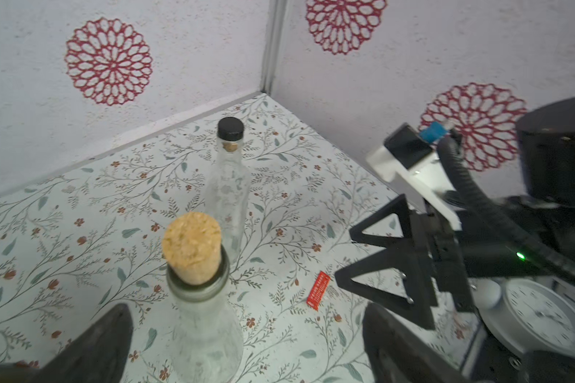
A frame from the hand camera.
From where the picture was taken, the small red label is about 428 mm away.
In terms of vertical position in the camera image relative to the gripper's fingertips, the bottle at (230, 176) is further up.
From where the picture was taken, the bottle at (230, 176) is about 296 mm away.
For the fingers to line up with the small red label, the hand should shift 126 mm right.
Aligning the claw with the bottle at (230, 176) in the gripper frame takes 25 mm left and 45 mm down.
